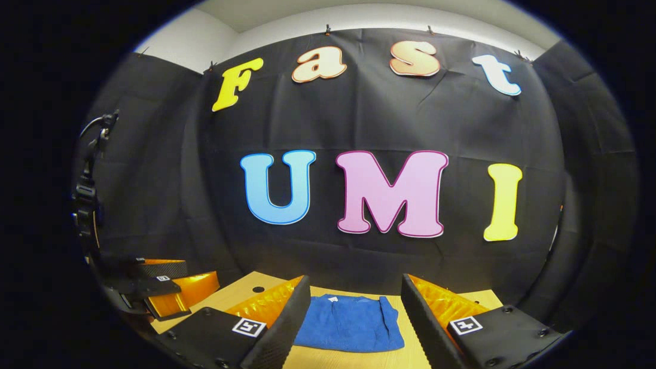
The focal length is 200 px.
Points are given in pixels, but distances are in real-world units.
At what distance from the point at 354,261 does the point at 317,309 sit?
0.255 m

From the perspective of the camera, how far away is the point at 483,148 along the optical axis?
0.478 meters

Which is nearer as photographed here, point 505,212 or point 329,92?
point 505,212

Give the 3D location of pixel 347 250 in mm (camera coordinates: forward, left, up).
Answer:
(640, -64, -264)

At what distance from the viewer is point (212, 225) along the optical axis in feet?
2.762

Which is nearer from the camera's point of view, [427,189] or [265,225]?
[427,189]

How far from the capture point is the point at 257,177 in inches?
28.84

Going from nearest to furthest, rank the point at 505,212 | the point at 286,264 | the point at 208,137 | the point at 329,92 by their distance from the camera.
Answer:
the point at 505,212, the point at 329,92, the point at 286,264, the point at 208,137

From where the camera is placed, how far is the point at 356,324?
17.47 inches

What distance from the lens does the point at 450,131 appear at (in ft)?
1.697

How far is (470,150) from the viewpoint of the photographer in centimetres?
49.3

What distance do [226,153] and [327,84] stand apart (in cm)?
55.8

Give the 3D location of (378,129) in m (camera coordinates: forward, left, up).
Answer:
(0.591, -0.162, 0.208)

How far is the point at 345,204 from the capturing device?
2.049 ft

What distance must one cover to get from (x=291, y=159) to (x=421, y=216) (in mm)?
496

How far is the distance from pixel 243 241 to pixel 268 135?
55.2cm

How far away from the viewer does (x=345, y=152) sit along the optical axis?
0.624 metres
